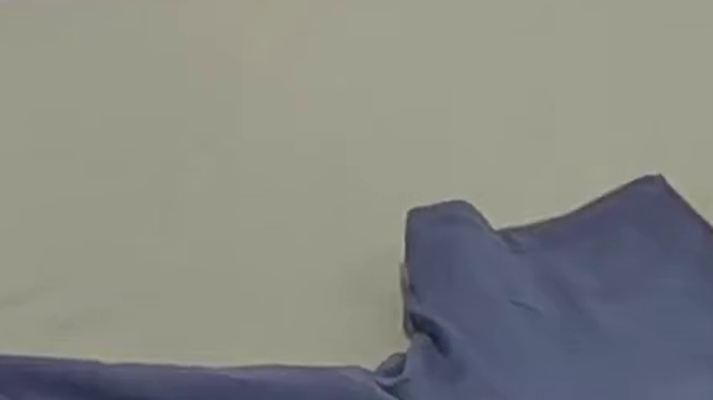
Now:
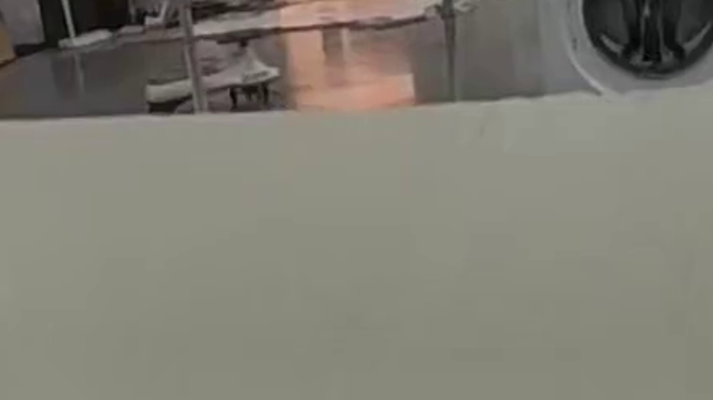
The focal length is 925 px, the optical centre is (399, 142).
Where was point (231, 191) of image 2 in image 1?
[100, 48]
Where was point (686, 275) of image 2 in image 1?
[553, 108]
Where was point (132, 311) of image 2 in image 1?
out of view
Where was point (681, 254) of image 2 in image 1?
[549, 89]
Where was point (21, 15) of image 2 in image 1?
out of view
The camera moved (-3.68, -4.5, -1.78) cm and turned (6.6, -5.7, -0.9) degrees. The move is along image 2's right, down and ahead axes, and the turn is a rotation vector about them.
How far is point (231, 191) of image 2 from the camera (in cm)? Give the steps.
In image 1: (100, 48)
Lens distortion: too large to triangulate
Estimated depth ≈ 95.5 cm
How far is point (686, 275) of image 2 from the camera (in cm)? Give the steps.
In image 1: (553, 108)
Lens distortion: too large to triangulate
Estimated depth ≈ 64.3 cm
